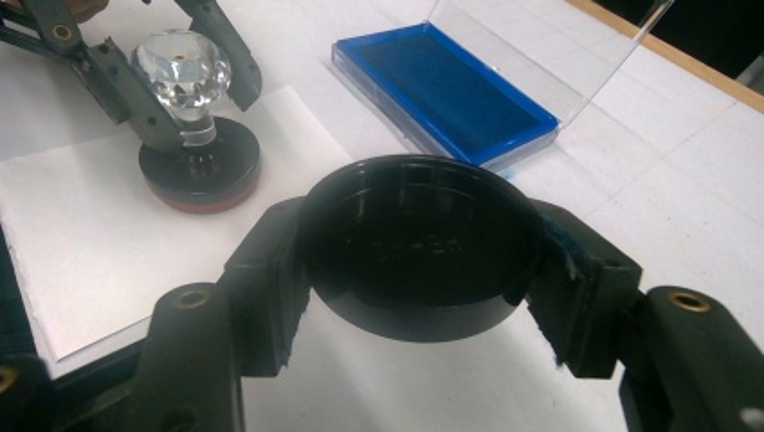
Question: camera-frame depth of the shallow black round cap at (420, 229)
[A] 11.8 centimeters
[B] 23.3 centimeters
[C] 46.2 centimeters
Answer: [A] 11.8 centimeters

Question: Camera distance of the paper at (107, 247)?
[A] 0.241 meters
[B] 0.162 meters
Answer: [B] 0.162 meters

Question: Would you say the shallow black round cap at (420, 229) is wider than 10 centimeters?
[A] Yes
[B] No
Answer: [B] No

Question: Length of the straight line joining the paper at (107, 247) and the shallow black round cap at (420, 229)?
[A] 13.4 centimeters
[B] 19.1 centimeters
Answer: [A] 13.4 centimeters

